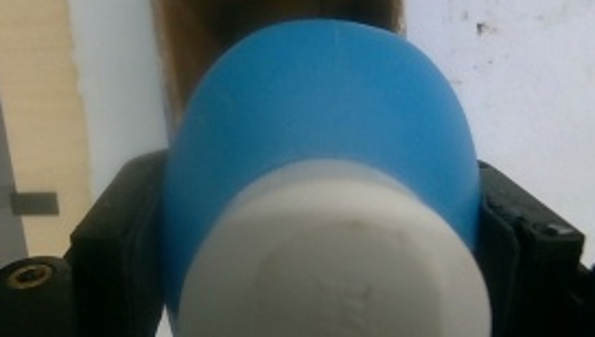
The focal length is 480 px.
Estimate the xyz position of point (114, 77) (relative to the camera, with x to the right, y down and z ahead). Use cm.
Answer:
(-14.5, -7.2, 36.4)

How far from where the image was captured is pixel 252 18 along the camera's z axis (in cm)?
34.2

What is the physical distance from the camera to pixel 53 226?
40.6 centimetres

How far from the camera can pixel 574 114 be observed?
0.350 metres

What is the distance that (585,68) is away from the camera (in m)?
0.344

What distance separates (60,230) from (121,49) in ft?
0.565

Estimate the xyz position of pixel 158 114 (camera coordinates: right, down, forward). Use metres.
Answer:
(-0.110, -0.042, 0.367)

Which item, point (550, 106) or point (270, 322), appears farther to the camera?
point (550, 106)

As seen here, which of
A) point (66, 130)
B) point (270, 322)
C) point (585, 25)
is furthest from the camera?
point (66, 130)

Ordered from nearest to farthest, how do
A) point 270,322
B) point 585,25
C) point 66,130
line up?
point 270,322 < point 585,25 < point 66,130

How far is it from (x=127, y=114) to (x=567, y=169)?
1.089 ft

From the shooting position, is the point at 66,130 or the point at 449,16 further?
the point at 66,130

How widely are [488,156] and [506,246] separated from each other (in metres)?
0.297

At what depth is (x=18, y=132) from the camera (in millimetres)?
390

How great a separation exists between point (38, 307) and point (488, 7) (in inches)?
13.76

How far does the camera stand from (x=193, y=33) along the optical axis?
9.18 inches

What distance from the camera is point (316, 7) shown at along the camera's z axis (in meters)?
0.338

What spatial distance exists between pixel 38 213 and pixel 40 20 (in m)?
0.167

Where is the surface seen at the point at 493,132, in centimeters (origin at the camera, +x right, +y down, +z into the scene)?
(14.0, -2.6, 35.5)

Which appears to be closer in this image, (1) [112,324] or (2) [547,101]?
(1) [112,324]

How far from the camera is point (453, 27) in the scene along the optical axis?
0.342 m

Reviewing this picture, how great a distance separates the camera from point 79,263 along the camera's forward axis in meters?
0.071

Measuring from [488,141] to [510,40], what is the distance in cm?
7.2
